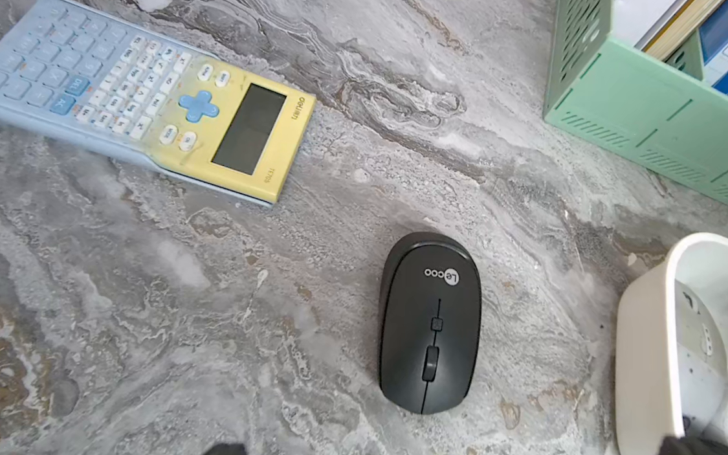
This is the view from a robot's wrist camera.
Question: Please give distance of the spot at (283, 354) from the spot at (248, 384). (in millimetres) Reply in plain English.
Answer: The distance from the spot at (283, 354) to the spot at (248, 384) is 20 millimetres.

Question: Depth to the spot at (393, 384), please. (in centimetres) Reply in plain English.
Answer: The spot at (393, 384) is at a depth of 23.0 centimetres.

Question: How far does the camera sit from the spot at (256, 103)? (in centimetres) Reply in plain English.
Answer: The estimated depth of the spot at (256, 103) from the camera is 28.5 centimetres.

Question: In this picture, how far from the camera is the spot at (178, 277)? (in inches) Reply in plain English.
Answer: The spot at (178, 277) lies at roughly 10.0 inches from the camera.

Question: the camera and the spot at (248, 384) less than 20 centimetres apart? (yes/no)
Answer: No

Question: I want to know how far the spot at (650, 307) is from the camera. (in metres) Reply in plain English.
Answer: Looking through the camera, the spot at (650, 307) is about 0.231 metres away.

